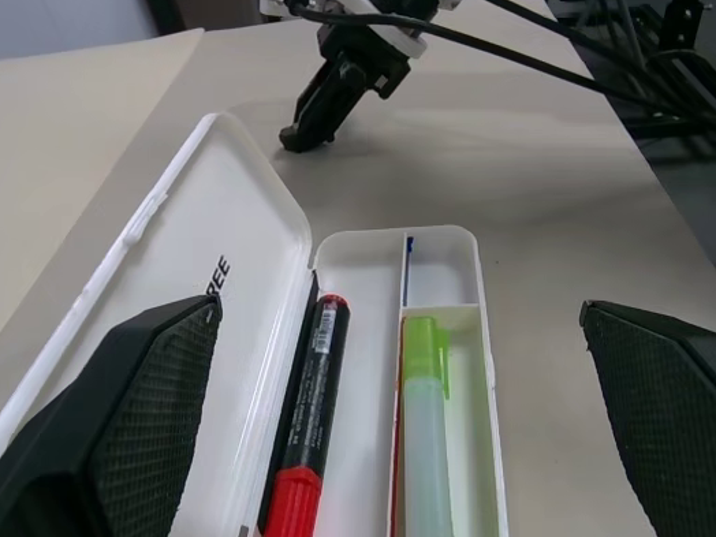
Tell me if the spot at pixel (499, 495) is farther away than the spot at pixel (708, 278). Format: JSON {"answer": false}
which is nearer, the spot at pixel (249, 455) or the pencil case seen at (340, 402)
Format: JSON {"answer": "spot at pixel (249, 455)"}
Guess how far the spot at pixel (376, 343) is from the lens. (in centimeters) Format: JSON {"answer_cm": 26.1}
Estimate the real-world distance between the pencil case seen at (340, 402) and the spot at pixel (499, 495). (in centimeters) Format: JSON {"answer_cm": 8.3}
